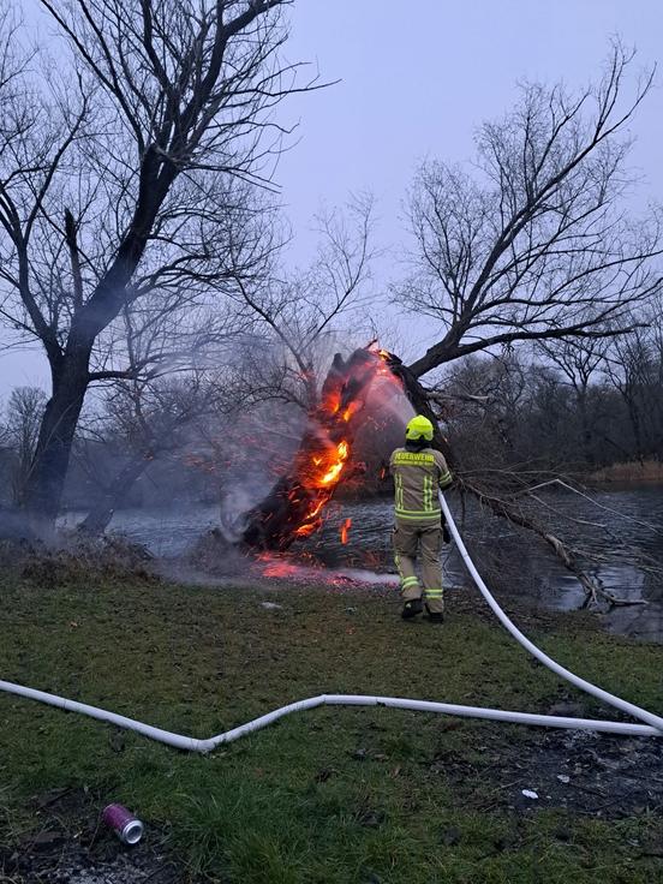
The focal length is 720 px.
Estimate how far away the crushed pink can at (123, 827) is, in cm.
249.8
